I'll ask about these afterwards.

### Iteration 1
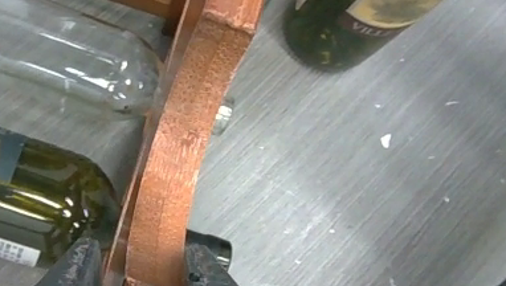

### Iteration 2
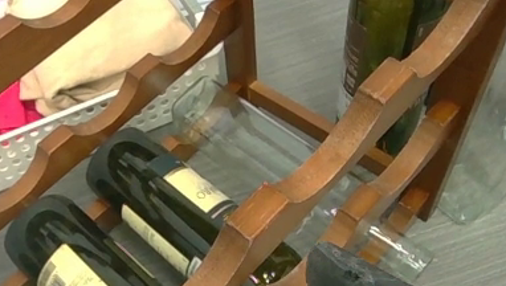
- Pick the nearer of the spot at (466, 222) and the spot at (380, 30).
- Closer: the spot at (380, 30)
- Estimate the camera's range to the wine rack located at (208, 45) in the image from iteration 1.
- Close to 0.152 meters.
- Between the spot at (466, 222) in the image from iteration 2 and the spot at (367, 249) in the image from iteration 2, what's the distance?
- My estimate is 0.107 meters.
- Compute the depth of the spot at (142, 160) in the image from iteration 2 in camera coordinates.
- Looks like 0.487 meters.
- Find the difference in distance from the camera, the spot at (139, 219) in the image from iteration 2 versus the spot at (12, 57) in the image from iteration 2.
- That's about 0.127 meters.
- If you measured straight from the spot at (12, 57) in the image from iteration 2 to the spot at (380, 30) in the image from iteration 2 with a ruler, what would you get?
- 0.271 meters
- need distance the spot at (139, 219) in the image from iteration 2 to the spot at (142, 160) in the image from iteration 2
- The distance is about 0.051 meters.
